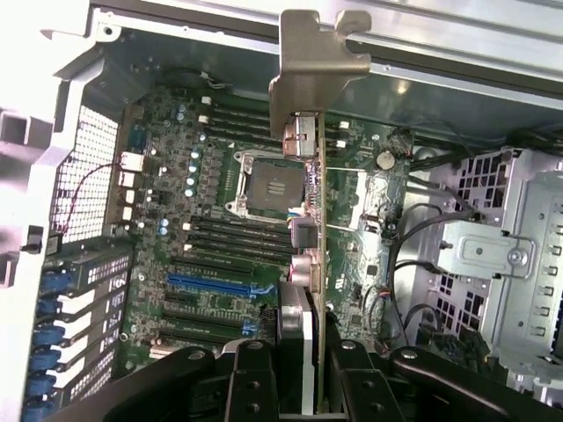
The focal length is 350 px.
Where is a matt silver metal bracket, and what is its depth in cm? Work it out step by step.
Location: (478, 251)
Edge pixels: (443, 244), (532, 261)
Size in pixels = sqrt((532 - 443)^2 + (261 - 244)^2) = 91 px
Real size ≈ 8.4 cm
Distance = focal length * real size / size in pixels = 350 * 8.4 / 91 = 32.3 cm
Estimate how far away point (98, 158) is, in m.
0.308
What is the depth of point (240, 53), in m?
0.243
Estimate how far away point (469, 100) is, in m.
0.256
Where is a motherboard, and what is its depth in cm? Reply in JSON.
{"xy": [215, 200], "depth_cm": 37.6}
